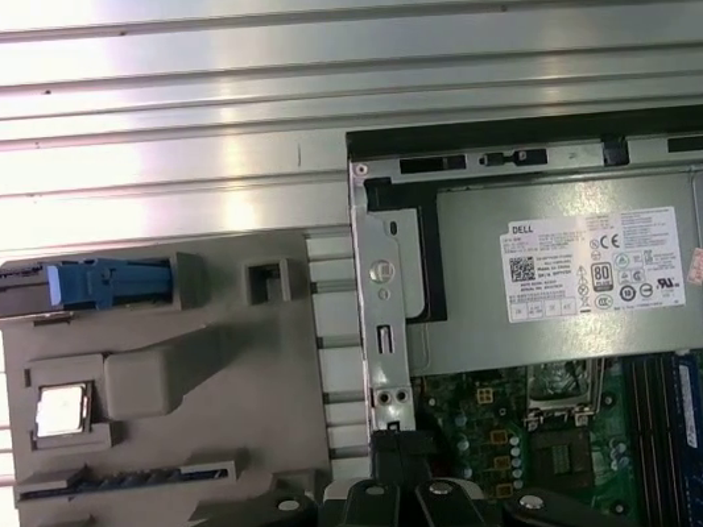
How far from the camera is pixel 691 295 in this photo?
0.721 ft

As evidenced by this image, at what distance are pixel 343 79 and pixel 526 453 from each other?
0.970 ft

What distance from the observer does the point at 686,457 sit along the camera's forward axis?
34.6 cm

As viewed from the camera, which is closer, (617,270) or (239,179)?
(617,270)

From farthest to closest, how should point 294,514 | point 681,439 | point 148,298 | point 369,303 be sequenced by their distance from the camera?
point 681,439
point 148,298
point 369,303
point 294,514

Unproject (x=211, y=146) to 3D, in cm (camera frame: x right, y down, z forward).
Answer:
(-10.2, -8.5, 38.2)

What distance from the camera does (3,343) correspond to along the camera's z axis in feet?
1.219

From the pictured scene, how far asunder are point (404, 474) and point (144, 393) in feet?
0.472

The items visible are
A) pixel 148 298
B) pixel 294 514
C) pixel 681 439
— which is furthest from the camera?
pixel 681 439

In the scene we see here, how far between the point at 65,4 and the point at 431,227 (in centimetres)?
34.8

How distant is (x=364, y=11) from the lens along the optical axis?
38.4 cm

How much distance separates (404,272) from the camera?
0.683 feet

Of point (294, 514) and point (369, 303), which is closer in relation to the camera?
point (294, 514)

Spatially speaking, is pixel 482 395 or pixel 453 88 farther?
pixel 453 88

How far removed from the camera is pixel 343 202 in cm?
38.0

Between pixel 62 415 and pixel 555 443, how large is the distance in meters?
0.337

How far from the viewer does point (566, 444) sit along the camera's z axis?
0.357 m

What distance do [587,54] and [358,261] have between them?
292mm

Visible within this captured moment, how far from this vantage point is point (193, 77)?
0.383m

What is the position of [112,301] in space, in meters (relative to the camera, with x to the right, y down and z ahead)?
(-0.117, 0.018, 0.259)

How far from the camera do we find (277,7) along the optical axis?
0.384 meters

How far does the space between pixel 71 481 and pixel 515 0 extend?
461mm

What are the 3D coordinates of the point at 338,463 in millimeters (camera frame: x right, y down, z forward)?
(-9, 142, 376)
